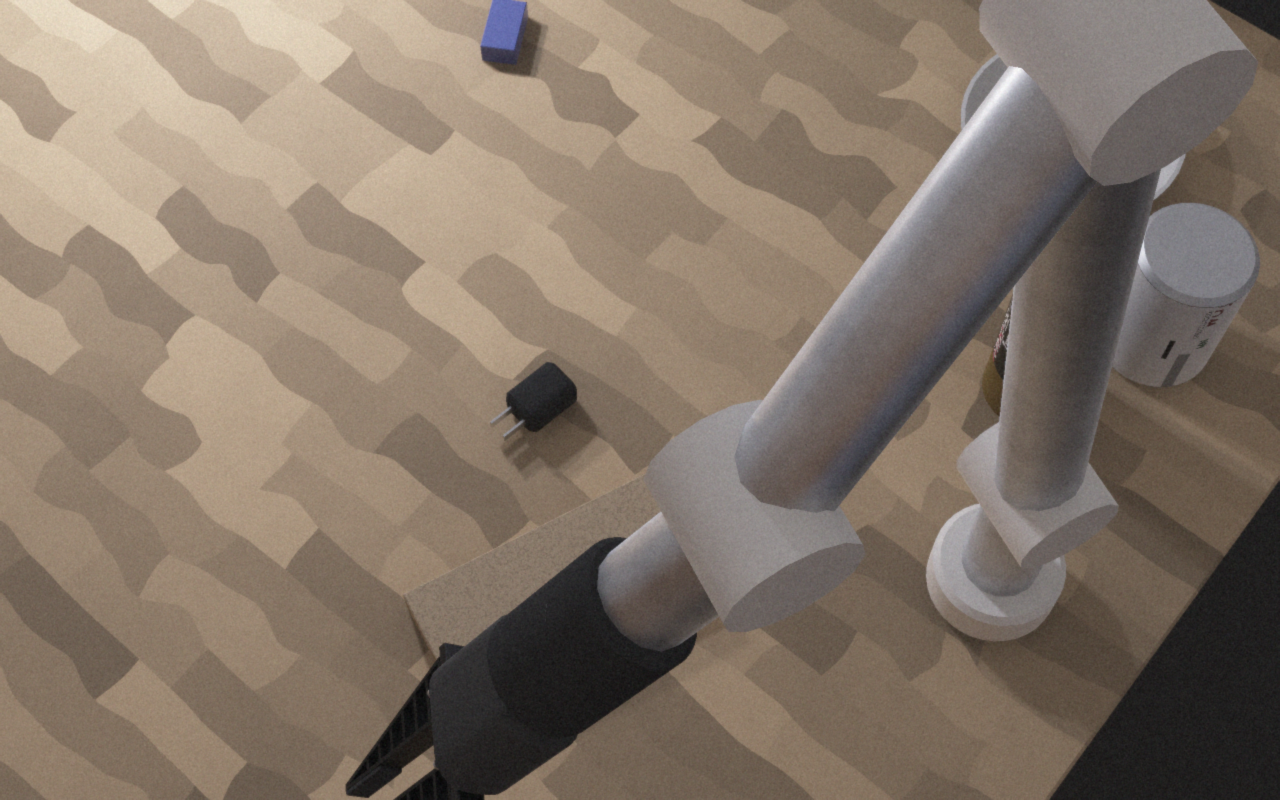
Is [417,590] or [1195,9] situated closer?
[1195,9]

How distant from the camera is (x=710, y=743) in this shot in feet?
3.29

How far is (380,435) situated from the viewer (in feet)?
3.59

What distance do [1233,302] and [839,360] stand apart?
51.0 cm

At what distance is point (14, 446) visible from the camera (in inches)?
43.01

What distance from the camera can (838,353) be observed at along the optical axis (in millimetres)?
592

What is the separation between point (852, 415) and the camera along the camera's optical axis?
596 millimetres

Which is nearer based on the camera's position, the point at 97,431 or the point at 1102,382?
the point at 1102,382

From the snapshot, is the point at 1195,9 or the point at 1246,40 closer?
the point at 1195,9

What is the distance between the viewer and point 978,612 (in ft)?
3.29

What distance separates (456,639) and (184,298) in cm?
31.6

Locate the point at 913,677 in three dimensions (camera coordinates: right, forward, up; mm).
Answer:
(163, 1019, -165)

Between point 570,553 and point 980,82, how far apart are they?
0.45 metres

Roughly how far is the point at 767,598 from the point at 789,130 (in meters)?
0.63

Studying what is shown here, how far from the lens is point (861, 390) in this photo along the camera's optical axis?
59.2cm

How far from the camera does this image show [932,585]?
102.8 centimetres

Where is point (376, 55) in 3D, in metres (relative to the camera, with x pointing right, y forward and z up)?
(-0.190, 1.235, 0.248)
